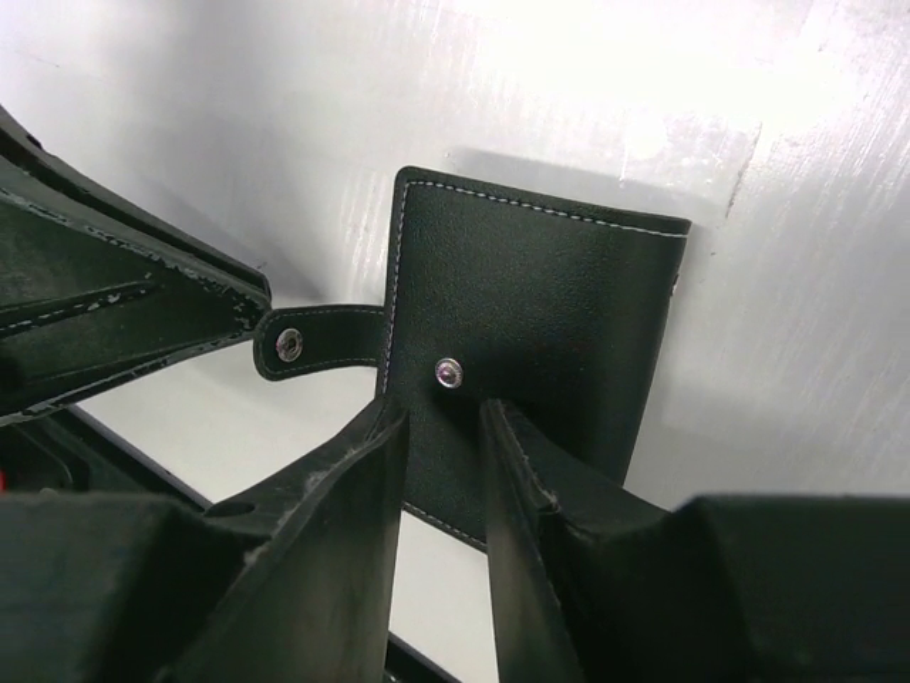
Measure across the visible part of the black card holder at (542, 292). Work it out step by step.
Real span ≈ 7.4 cm
Edge pixels: (384, 345), (646, 395)
Span in the image = √((646 - 384)² + (395 - 345)²) = 267 px
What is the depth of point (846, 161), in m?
0.121
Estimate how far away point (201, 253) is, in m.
0.172
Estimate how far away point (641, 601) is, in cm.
4.1
